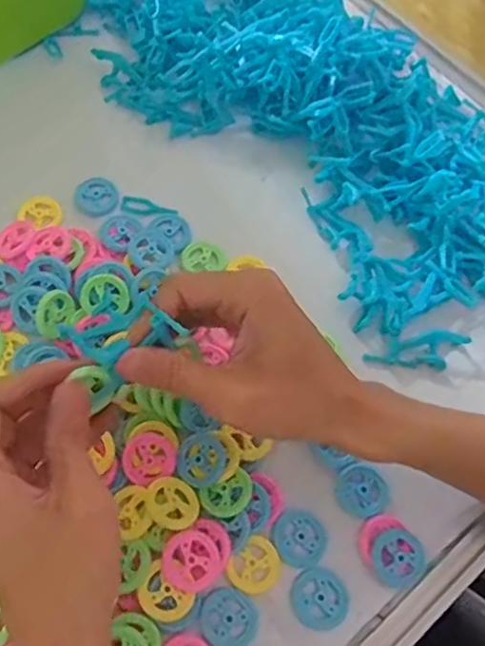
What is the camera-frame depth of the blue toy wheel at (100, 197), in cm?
42.6
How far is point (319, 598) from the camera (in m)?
0.33
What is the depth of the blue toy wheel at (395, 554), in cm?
33.8
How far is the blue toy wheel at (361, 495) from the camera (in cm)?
35.3
